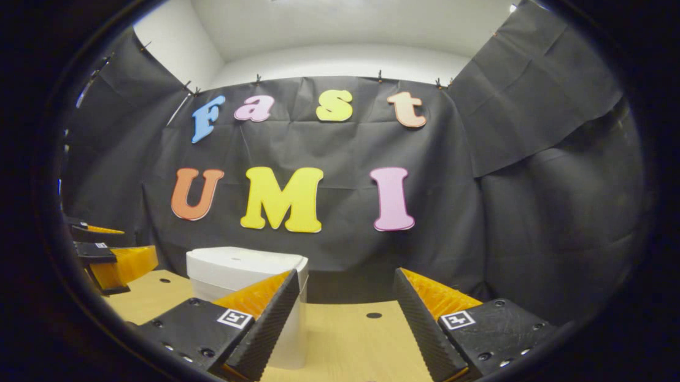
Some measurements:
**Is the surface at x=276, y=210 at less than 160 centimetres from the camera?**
yes

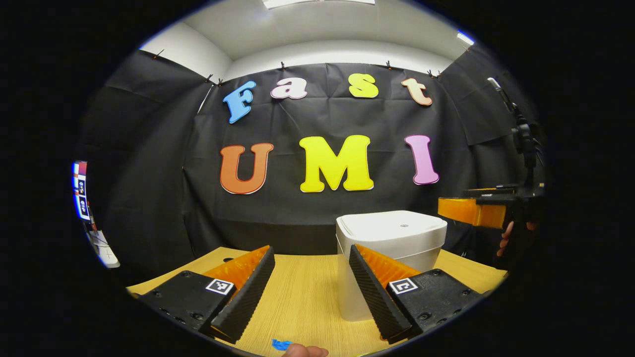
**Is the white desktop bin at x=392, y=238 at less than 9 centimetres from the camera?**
no

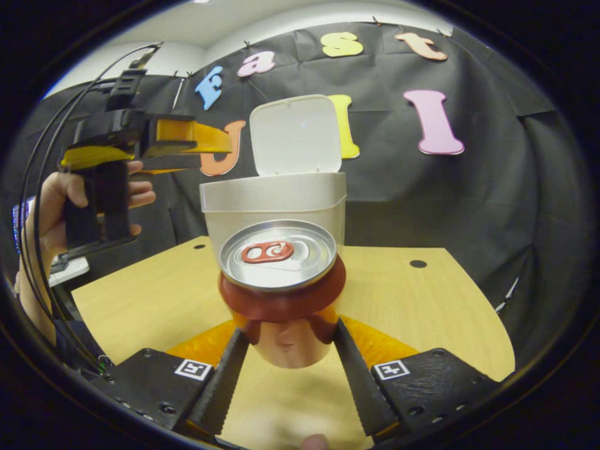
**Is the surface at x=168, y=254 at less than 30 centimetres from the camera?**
no

